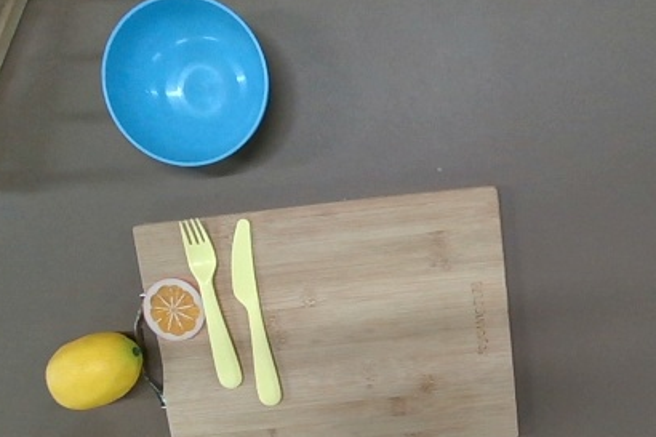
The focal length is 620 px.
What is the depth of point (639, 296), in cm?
57.7
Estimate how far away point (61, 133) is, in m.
0.557
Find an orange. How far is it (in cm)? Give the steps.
Pixel: (173, 303)
Opposite edges: (173, 279), (173, 340)
Size in pixels = 340 - 279 = 61 px
Physical size: about 5.7 cm
Depth = focal length * physical size / size in pixels = 620 * 5.7 / 61 = 57.9 cm
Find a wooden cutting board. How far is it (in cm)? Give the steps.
Pixel: (383, 290)
Opposite edges: (161, 347), (508, 312)
Size in pixels = sqrt((508 - 161)^2 + (347 - 312)^2) = 349 px
Physical size: about 32.4 cm
Depth = focal length * physical size / size in pixels = 620 * 32.4 / 349 = 57.6 cm
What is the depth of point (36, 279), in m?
0.579
